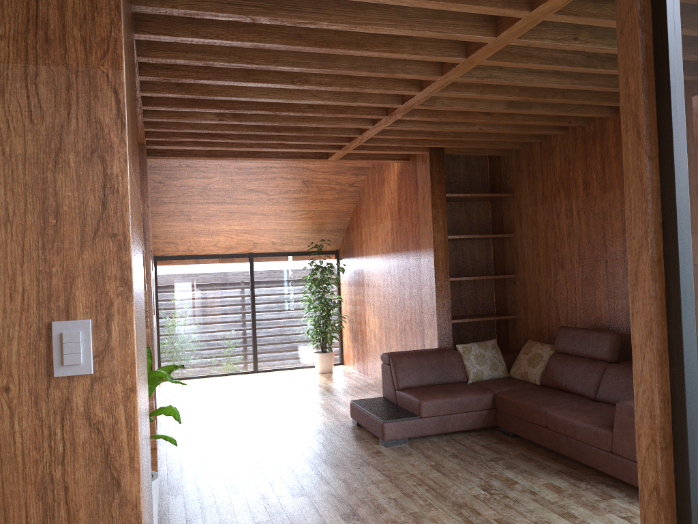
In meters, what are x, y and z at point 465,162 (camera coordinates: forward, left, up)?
(5.96, -1.05, 1.02)

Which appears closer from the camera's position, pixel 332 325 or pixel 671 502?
pixel 671 502

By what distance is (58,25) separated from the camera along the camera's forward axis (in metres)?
1.40

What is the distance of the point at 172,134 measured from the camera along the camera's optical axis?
4.46 meters

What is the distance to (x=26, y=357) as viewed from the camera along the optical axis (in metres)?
1.36

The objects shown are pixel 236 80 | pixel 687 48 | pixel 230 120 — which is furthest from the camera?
pixel 230 120

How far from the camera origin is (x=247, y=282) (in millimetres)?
7849

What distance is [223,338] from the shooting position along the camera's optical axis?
7.74 metres

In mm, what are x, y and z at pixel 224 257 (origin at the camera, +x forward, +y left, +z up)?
(7744, 1721, 101)

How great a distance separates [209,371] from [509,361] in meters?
4.05

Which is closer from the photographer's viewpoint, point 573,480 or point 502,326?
point 573,480

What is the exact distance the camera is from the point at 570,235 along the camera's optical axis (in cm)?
488

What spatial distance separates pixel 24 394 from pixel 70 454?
6.8 inches

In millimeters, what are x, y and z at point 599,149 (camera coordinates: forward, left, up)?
(4523, -1801, 865)

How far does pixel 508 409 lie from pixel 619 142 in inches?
81.9

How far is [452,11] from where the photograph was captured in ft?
8.87

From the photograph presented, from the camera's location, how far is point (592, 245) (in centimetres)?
464

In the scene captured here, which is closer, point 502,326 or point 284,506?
point 284,506

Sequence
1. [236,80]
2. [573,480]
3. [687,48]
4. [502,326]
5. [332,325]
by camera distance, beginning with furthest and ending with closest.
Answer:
1. [332,325]
2. [502,326]
3. [573,480]
4. [236,80]
5. [687,48]

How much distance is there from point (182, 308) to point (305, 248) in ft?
5.70

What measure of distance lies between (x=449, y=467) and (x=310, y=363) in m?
4.45

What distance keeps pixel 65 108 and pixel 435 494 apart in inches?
109

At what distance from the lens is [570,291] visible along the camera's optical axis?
16.1ft
